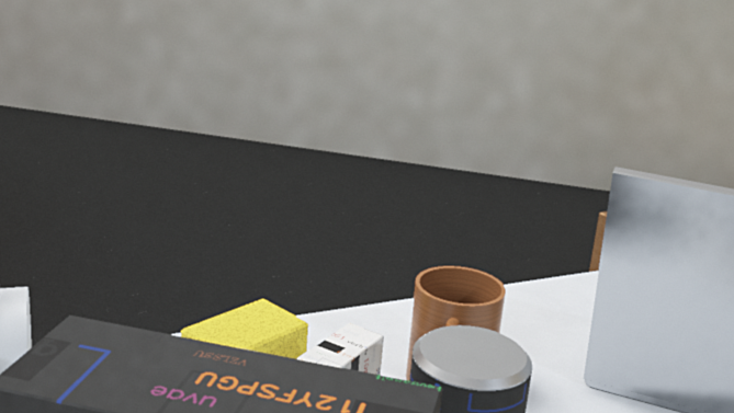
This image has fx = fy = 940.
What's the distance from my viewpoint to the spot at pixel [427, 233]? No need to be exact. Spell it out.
one hundred seventeen inches
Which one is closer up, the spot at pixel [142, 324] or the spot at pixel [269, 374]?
the spot at pixel [269, 374]
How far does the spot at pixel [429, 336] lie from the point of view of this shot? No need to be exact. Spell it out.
twenty-four inches
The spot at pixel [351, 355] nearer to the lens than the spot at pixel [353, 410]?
nope
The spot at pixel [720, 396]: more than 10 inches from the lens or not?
yep
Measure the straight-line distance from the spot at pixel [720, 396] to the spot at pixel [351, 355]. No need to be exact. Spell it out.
eleven inches
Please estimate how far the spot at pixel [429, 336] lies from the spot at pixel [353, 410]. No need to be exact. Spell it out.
ten inches
